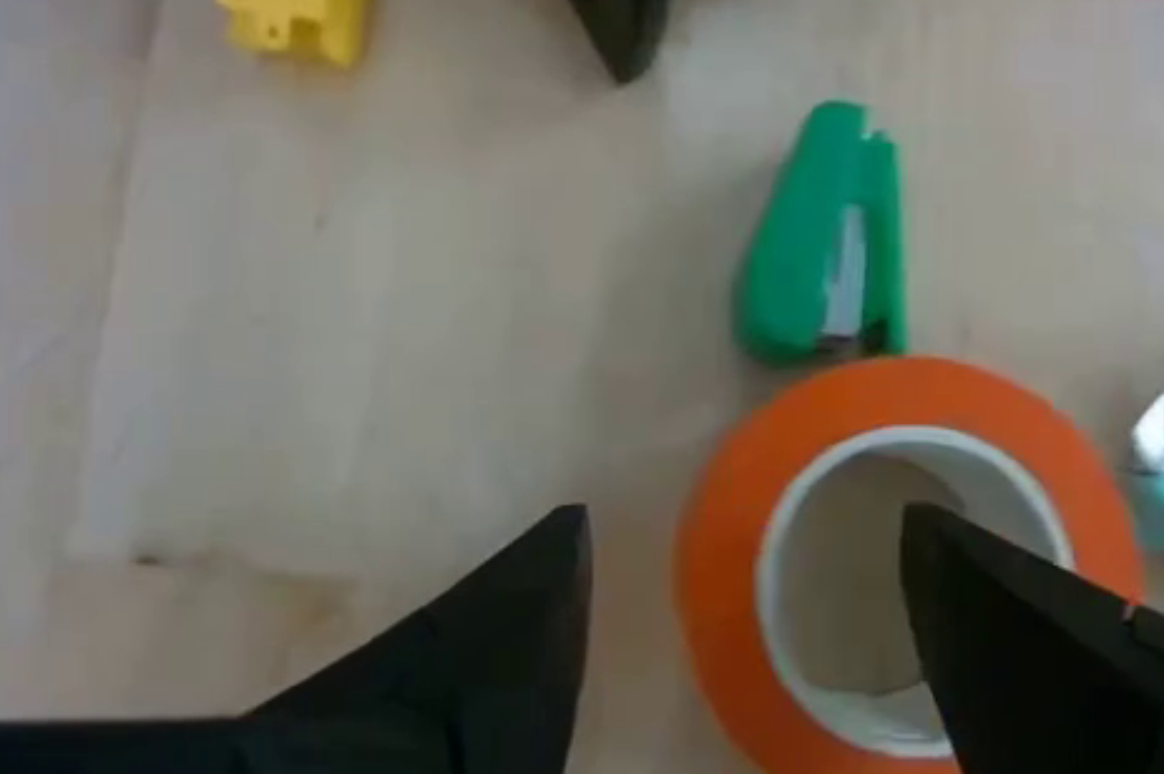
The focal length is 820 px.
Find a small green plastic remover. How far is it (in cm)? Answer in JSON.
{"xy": [823, 267], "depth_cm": 12.0}
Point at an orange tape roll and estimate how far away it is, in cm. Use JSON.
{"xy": [856, 752], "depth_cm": 10.4}
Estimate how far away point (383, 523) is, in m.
0.12
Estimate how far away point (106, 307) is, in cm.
12.6
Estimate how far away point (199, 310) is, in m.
0.13
